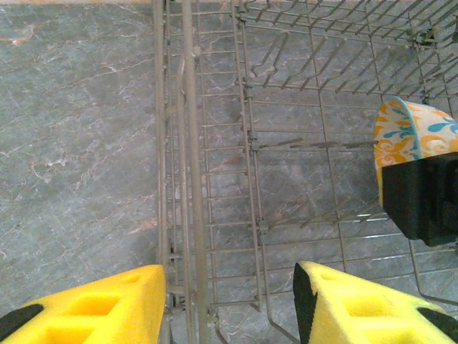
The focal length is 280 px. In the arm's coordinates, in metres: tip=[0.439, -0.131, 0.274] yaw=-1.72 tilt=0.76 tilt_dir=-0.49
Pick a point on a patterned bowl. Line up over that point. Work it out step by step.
Patterned bowl: pixel (399, 120)
Going straight down, the gripper lands at: (167, 256)
Gap right in the image ≈ 0.191 m
Gap up in the image ≈ 0.121 m
Image right, in the arm's axes = (cos(yaw), sin(yaw)) = (cos(-1.72), sin(-1.72)) = (-0.149, -0.989)
Image up, in the arm's axes = (-sin(yaw), cos(yaw)) = (0.989, -0.149)
Move = gap right · image right + gap up · image up = 0.191 · (-0.149, -0.989) + 0.121 · (0.989, -0.149) = (0.091, -0.207) m
New position = tip + move = (0.439, -0.131) + (0.091, -0.207) = (0.530, -0.338) m
Length of the move = √(0.091² + (-0.207)²) = 0.226 m
Lined up before moving (within 0.02 m)? 0.226 ≥ 0.02, so no
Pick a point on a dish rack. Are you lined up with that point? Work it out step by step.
Dish rack: pixel (273, 89)
Going straight down, the gripper lands at: (167, 256)
Gap right in the image ≈ 0.146 m
Gap up in the image ≈ 0.239 m
Image right, in the arm's axes = (cos(yaw), sin(yaw)) = (cos(-1.72), sin(-1.72)) = (-0.149, -0.989)
Image up, in the arm's axes = (-sin(yaw), cos(yaw)) = (0.989, -0.149)
Move = gap right · image right + gap up · image up = 0.146 · (-0.149, -0.989) + 0.239 · (0.989, -0.149) = (0.215, -0.180) m
New position = tip + move = (0.439, -0.131) + (0.215, -0.180) = (0.654, -0.311) m
Length of the move = √(0.215² + (-0.180)²) = 0.280 m
Lined up (within 0.02 m)? 0.280 ≥ 0.02, so no
